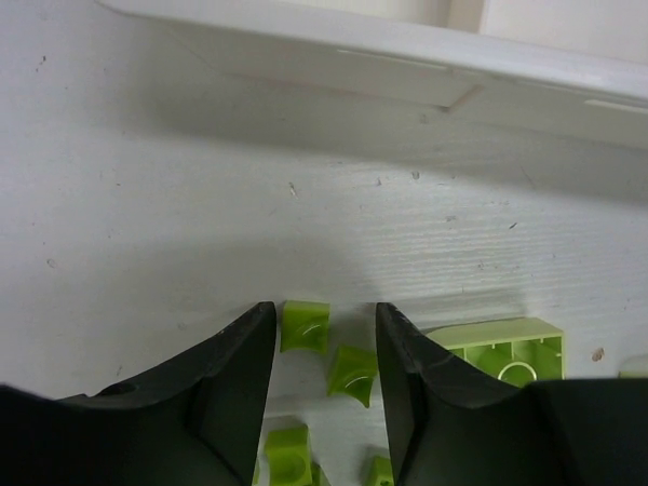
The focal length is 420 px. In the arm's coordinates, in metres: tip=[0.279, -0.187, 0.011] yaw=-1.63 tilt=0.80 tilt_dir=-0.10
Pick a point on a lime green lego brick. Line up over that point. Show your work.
Lime green lego brick: pixel (353, 369)
Where the gripper would land: (331, 309)
Error right in the image ~ 0.007 m
Error up in the image ~ -0.021 m
Image right, in the arm's axes = (cos(yaw), sin(yaw)) = (cos(-1.63), sin(-1.63)) = (-0.059, -0.998)
Image up, in the arm's axes = (-sin(yaw), cos(yaw)) = (0.998, -0.059)
Move = error right * image right + error up * image up = 0.007 * (-0.059, -0.998) + (-0.021) * (0.998, -0.059) = (-0.021, -0.006) m
New position = tip + move = (0.279, -0.187) + (-0.021, -0.006) = (0.258, -0.193) m
Length of the move = sqrt((-0.021)**2 + (-0.006)**2) = 0.022 m
Lined up before moving (within 0.02 m)? 0.022 >= 0.02, so no
